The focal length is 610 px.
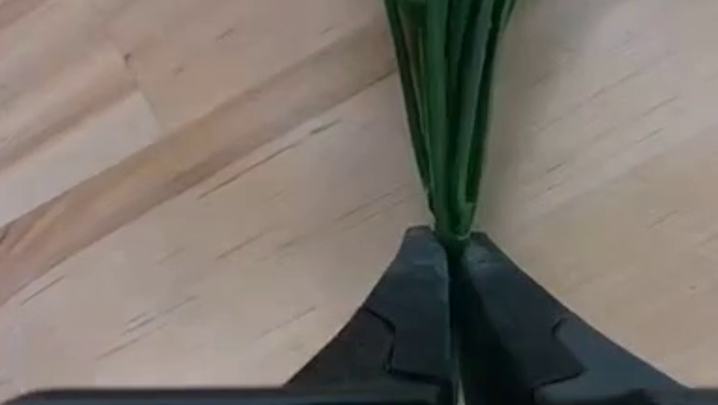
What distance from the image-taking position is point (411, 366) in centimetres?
6.3

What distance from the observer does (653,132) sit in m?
0.076

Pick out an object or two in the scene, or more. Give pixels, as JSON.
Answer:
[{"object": "green stems", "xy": [443, 27]}]

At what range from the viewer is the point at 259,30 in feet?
0.269

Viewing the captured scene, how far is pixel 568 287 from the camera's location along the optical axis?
0.084m

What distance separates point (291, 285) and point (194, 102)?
0.098ft

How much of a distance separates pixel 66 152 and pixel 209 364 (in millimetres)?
38

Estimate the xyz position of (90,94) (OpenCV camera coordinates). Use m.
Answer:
(-0.038, -0.016, 0.088)

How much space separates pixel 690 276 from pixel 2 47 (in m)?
0.102

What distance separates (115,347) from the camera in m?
0.099

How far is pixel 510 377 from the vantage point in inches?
2.60

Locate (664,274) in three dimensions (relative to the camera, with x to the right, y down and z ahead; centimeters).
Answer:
(4.2, 1.0, 8.1)

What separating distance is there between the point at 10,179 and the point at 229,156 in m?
0.035

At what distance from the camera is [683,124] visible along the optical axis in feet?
0.248

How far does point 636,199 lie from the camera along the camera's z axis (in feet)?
0.259
